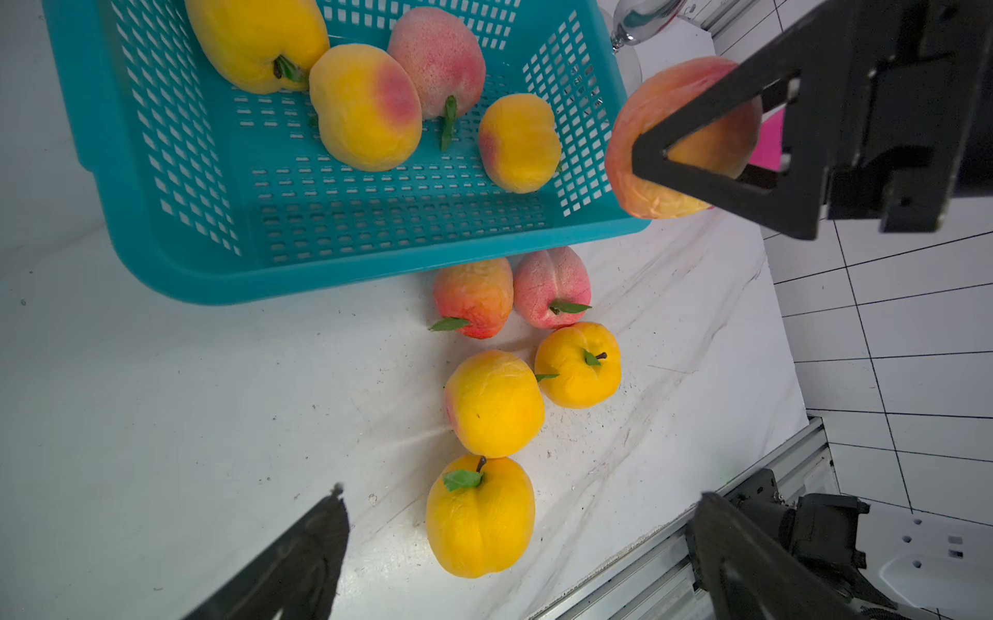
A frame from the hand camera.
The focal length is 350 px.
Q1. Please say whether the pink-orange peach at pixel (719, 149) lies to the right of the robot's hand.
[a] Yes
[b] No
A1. a

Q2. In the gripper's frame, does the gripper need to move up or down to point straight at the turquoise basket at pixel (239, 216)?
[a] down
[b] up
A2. b

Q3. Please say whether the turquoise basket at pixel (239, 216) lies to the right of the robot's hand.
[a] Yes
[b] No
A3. b

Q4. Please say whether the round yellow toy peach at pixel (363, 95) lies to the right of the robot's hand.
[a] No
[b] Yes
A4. a

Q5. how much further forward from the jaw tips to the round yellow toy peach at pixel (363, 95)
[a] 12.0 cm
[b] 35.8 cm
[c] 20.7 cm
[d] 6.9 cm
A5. c

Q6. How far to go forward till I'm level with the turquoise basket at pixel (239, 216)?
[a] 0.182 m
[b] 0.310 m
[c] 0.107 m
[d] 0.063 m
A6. a

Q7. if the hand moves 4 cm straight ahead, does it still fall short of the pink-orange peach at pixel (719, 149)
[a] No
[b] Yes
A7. b

